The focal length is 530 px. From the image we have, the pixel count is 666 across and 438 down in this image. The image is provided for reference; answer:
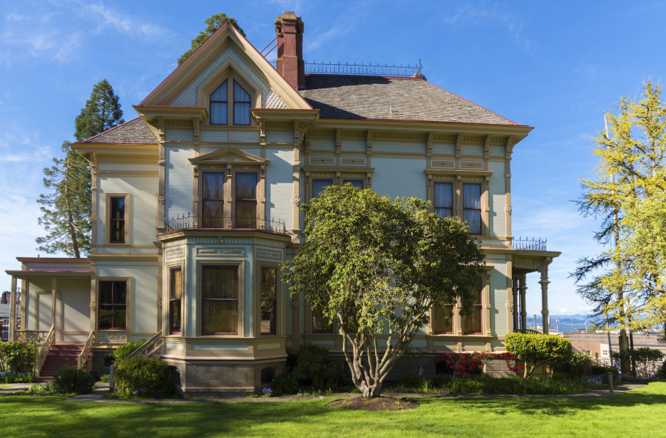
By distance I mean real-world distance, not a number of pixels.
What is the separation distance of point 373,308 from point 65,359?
14.5 meters

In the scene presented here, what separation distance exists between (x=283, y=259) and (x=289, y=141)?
15.0ft

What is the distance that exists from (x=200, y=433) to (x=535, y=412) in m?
8.84

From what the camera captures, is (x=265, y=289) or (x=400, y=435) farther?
(x=265, y=289)

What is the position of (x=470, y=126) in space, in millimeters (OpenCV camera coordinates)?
(5477, -3680, 21016)

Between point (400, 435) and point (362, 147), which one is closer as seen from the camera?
point (400, 435)

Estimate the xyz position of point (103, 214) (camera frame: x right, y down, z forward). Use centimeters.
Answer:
(-942, -21, 2177)

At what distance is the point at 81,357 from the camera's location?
20062 mm

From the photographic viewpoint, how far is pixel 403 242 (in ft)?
47.3

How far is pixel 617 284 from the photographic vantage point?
2344cm

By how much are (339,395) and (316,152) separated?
30.7ft

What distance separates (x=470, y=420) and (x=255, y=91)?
1345cm

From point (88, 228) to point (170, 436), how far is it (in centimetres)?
2688

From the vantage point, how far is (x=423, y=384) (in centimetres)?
1833

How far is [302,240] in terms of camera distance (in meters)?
19.9

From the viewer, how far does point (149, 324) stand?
70.1 feet

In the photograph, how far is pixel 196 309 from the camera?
55.5ft

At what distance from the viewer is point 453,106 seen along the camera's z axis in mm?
23016

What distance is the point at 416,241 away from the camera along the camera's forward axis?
47.6 feet

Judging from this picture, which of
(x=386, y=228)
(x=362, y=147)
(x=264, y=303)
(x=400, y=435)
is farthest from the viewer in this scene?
(x=362, y=147)

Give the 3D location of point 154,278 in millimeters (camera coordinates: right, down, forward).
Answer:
(-7285, 2414, 21594)

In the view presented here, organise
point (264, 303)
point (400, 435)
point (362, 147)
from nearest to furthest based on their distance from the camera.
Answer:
point (400, 435), point (264, 303), point (362, 147)

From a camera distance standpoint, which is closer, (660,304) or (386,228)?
(386,228)
